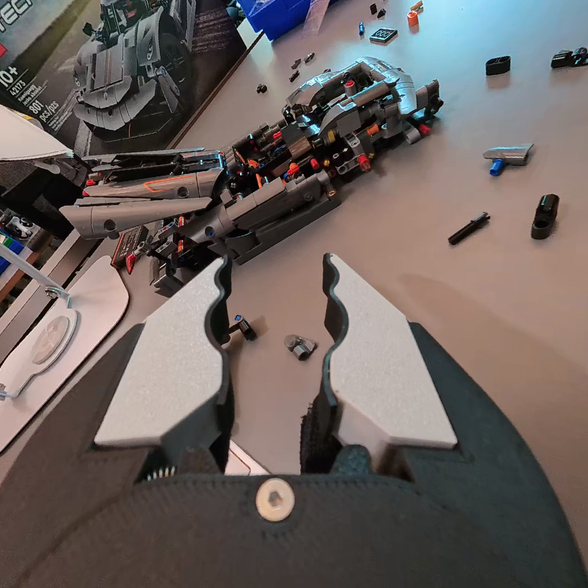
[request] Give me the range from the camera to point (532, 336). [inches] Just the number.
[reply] 5.6
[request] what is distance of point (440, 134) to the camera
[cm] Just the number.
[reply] 23.0
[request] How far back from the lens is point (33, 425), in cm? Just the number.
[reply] 30.3
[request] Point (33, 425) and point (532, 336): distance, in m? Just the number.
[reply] 0.427
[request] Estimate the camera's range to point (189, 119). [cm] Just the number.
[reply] 55.0
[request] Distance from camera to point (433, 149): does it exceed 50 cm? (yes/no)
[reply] no
